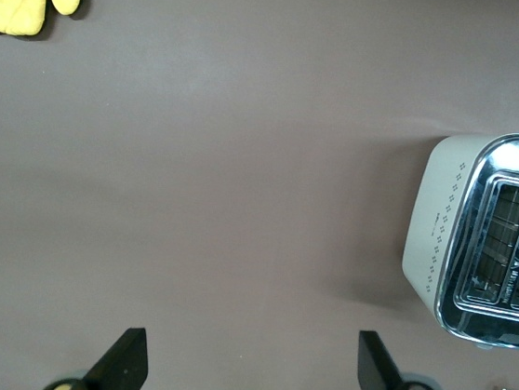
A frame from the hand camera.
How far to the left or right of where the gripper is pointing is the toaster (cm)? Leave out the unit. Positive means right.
27.0
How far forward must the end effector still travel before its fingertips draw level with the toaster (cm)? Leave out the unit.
27.1
